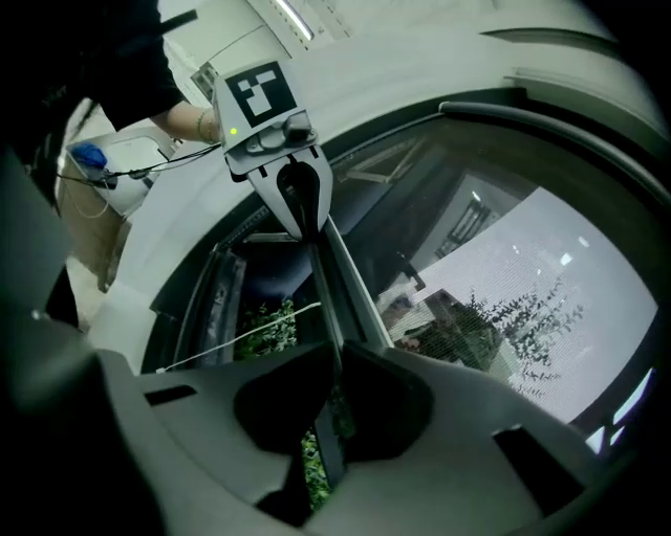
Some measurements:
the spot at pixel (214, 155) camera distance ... 29.6 cm
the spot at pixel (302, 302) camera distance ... 61.0 cm
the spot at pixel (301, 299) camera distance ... 61.8 cm
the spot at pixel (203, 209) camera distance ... 38.0 cm
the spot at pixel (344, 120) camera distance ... 33.0 cm
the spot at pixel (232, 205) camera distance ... 40.5 cm
